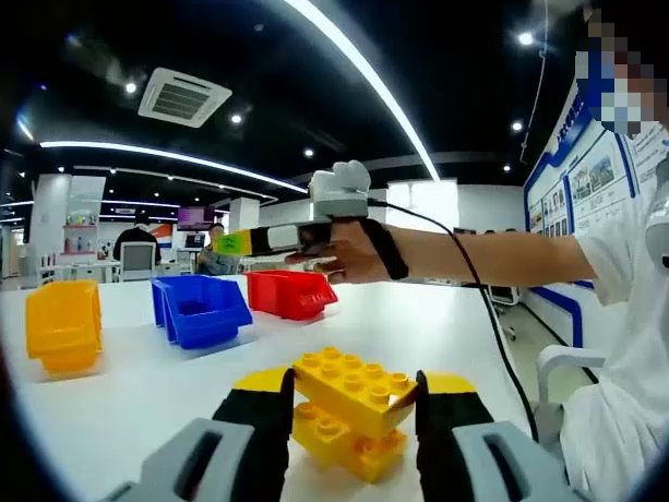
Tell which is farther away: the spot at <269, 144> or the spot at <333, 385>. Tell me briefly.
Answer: The spot at <269, 144> is more distant.
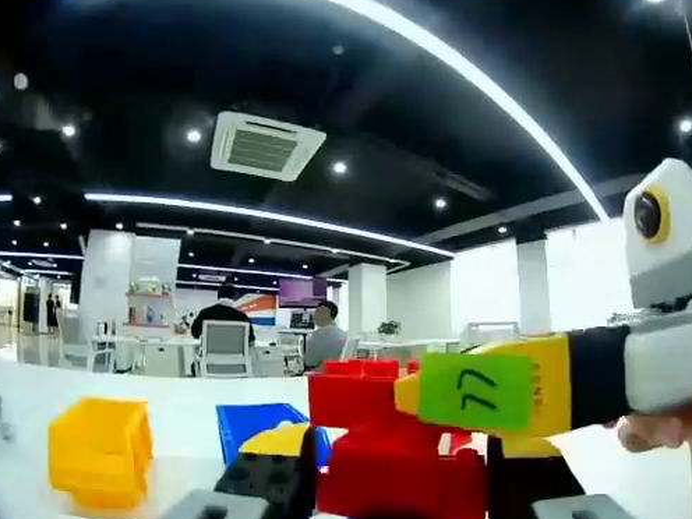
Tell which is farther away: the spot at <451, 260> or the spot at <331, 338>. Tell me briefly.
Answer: The spot at <451, 260> is more distant.
